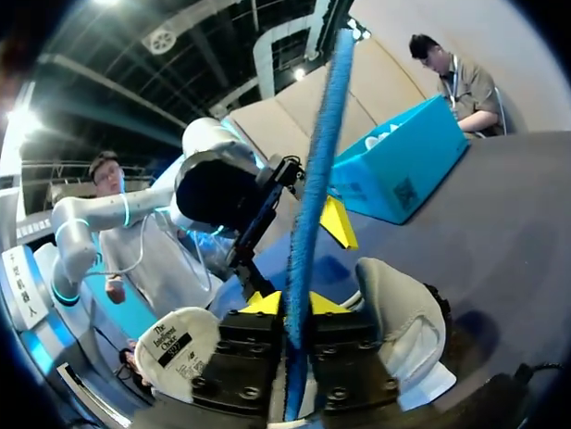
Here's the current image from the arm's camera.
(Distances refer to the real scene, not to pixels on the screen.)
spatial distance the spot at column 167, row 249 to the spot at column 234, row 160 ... 0.761 m
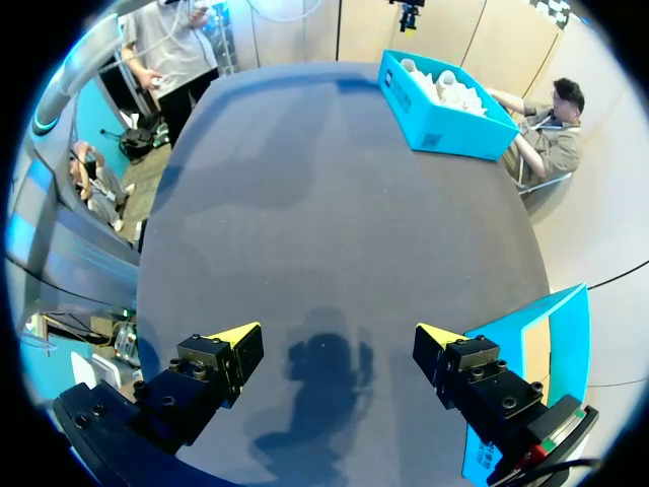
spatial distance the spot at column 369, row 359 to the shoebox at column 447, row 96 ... 0.705 m
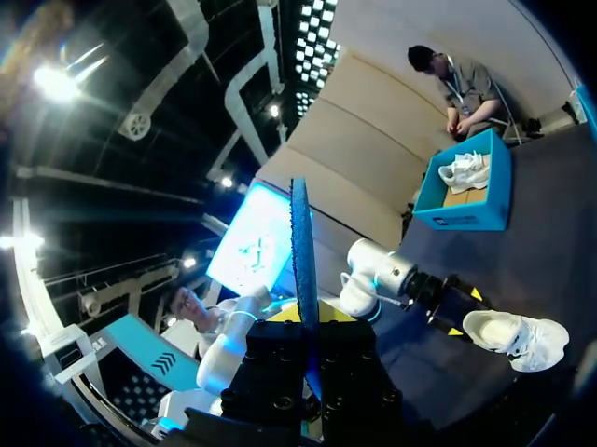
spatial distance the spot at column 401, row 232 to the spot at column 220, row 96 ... 4.995 m
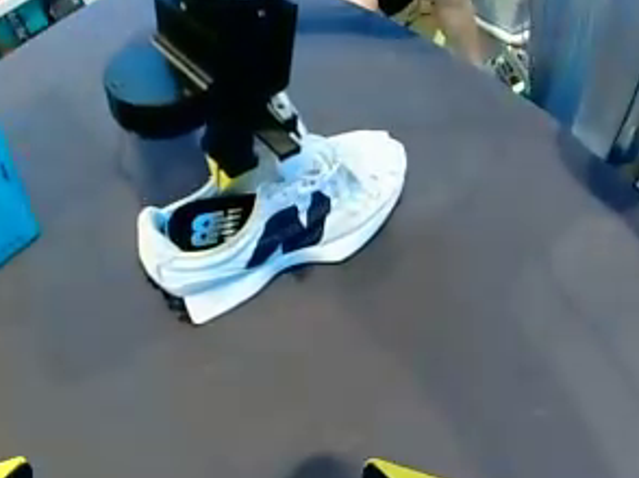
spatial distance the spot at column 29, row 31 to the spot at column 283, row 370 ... 1.824 m
